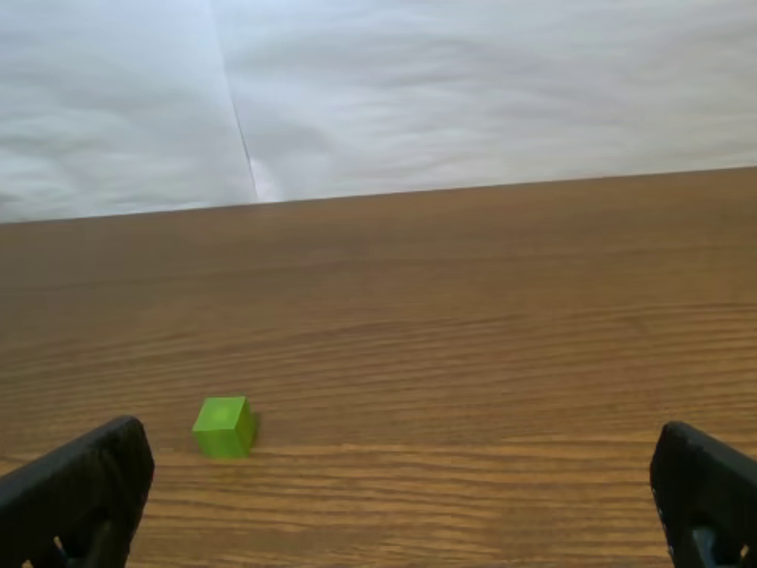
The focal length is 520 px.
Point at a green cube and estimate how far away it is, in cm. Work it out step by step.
Pixel: (223, 426)
Edges: (193, 427), (254, 427)
Apparent size = 254 - 193 = 61 px
Physical size: about 3.6 cm
Depth = focal length * physical size / apparent size = 520 * 3.6 / 61 = 30.7 cm
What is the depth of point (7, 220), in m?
0.695
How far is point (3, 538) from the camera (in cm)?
6.4
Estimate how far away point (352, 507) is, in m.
0.279
